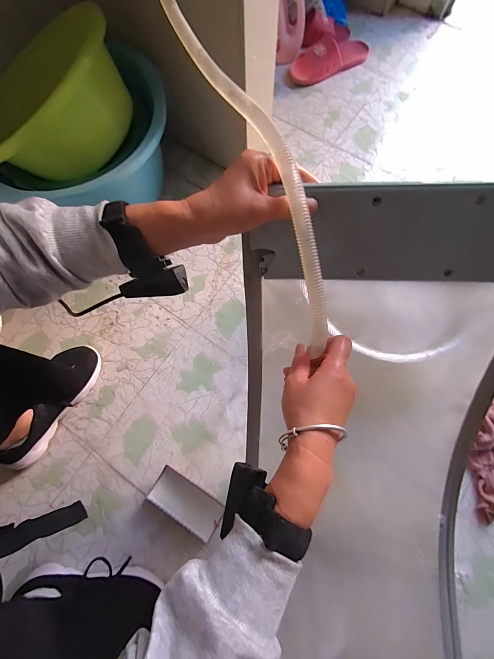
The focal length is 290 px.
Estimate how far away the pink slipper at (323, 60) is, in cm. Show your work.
Edges: (289, 78), (366, 44)
Physical span across the view ≈ 23.0 cm
Apparent span = √((366 - 289)² + (78 - 44)²) = 84 px
Distance from the camera = focal length · physical span / apparent span = 290 · 23.0 / 84 = 79.4 cm
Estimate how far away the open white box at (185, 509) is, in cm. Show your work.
Edges: (156, 481), (217, 526)
Physical span across the view ≈ 13.6 cm
Apparent span = √((217 - 156)² + (526 - 481)²) = 76 px
Distance from the camera = focal length · physical span / apparent span = 290 · 13.6 / 76 = 51.9 cm
